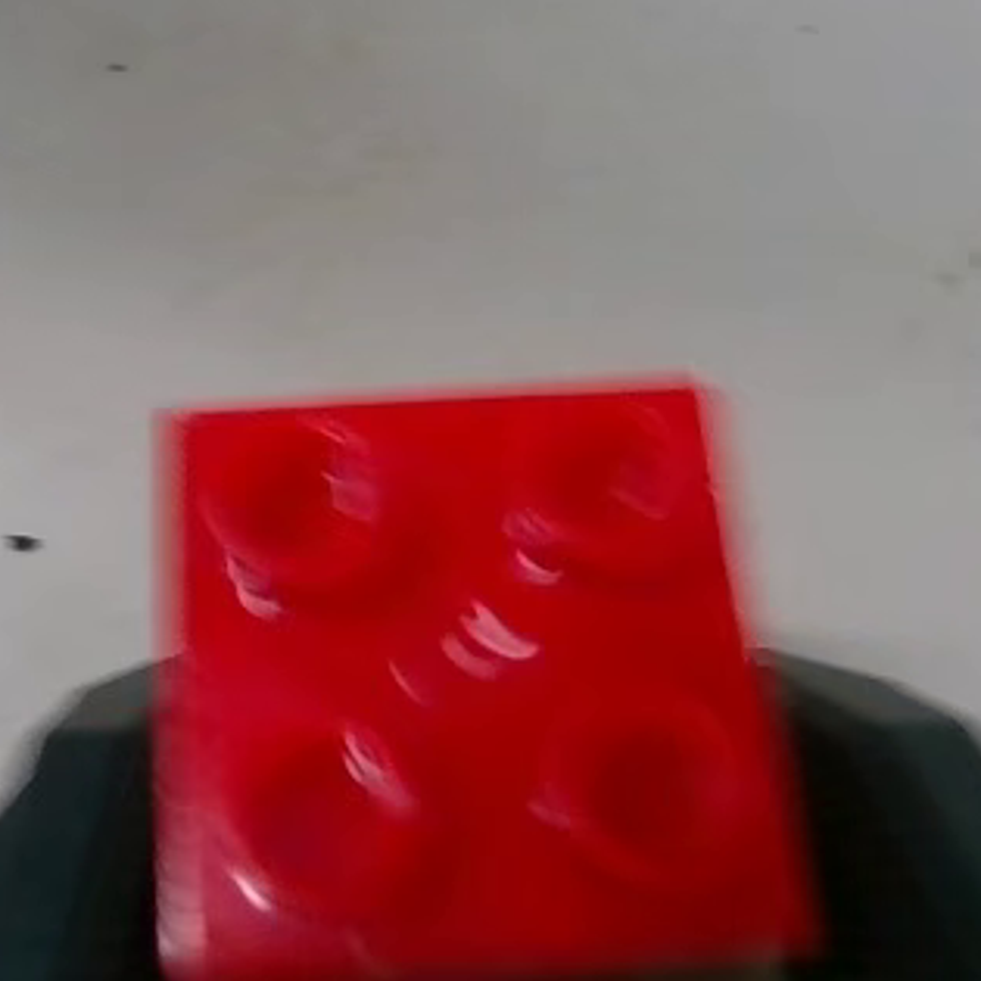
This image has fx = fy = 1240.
[INFO] the red cube width: 3.8 centimeters
[INFO] the red cube camera distance: 7.4 centimeters
